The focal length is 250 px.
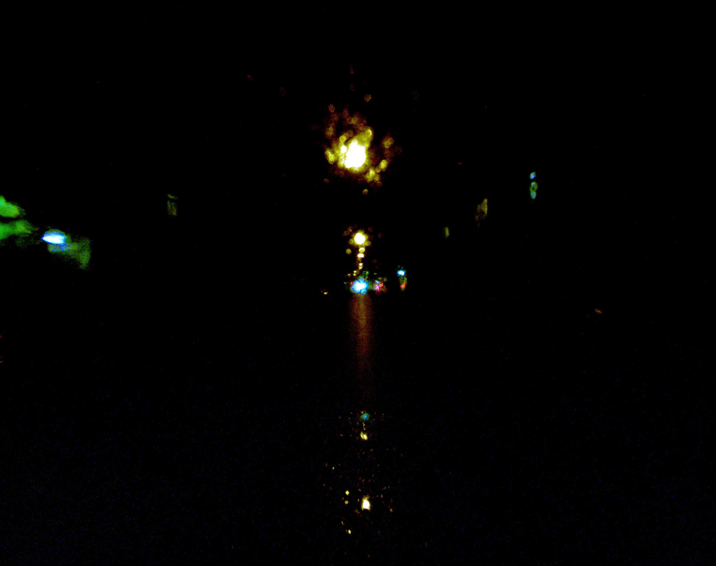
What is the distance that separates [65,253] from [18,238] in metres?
2.92

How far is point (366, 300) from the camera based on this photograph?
1005 inches

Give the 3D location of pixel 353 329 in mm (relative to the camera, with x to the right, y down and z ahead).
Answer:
(-242, 1674, 9669)

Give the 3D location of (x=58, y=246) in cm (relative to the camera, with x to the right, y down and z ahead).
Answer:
(-1448, -186, 1210)

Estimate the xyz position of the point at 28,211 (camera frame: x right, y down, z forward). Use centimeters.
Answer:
(-1182, -263, 897)

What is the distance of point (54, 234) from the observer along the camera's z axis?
991cm

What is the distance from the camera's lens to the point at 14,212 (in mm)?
8519

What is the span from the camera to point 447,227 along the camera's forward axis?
956 inches

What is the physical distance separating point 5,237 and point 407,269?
40883 millimetres

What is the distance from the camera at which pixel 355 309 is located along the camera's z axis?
16793 mm

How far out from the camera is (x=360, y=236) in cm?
3915

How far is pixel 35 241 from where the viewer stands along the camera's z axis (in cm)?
944

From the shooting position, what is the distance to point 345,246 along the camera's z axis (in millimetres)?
56227

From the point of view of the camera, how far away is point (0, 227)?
27.3 feet
